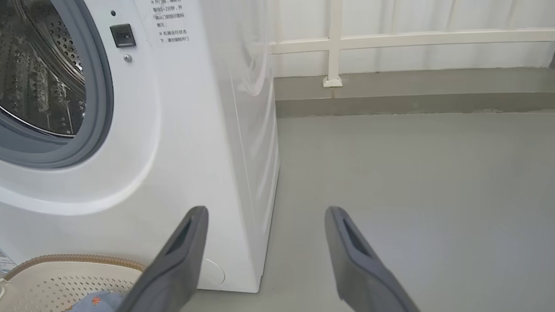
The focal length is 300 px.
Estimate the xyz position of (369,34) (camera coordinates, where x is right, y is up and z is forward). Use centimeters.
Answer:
(32.0, 42.7, 109.0)

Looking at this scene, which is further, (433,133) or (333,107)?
(333,107)

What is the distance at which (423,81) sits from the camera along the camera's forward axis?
1.14m

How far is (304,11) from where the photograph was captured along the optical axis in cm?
105.3

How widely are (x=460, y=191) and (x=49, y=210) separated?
2.733ft

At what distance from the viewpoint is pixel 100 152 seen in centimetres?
37.9

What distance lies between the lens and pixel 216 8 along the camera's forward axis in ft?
0.93

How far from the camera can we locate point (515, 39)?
100.6cm

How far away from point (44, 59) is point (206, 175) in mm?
464

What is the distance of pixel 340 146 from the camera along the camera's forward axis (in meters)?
0.93

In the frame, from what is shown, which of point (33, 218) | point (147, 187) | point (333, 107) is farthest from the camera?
point (333, 107)

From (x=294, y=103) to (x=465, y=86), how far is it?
0.59m

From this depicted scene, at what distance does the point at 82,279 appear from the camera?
1.583 feet

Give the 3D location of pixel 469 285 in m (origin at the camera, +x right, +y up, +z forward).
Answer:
(0.327, -0.222, 0.520)

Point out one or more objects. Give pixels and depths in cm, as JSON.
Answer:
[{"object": "white railing", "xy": [444, 38], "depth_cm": 102.5}]

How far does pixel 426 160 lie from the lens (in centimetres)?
83.5

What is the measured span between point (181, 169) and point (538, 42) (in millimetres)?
1357

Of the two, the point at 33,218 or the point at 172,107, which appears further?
the point at 33,218
